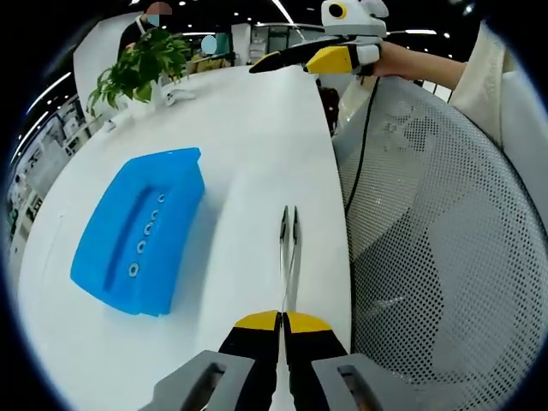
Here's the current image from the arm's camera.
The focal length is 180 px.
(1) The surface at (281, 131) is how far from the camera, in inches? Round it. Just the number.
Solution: 11
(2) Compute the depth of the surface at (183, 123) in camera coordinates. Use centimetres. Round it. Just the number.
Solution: 32
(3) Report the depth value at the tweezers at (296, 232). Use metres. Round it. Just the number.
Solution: 0.17
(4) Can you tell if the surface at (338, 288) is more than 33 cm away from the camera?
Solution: No.
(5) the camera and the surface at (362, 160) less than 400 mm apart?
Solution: Yes.
